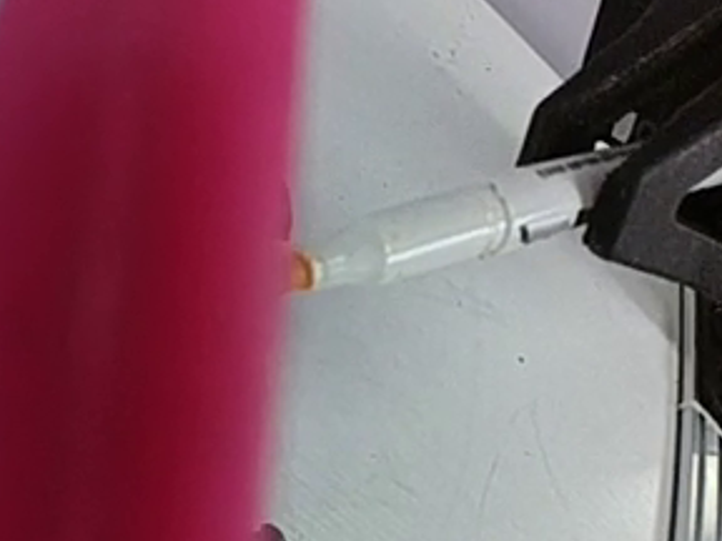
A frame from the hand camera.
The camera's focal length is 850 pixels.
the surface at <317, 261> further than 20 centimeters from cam Nope.
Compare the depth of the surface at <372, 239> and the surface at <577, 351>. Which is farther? The surface at <577, 351>.
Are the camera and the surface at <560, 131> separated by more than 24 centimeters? Nope.
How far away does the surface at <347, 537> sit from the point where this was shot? Roughly 35.1 centimeters.
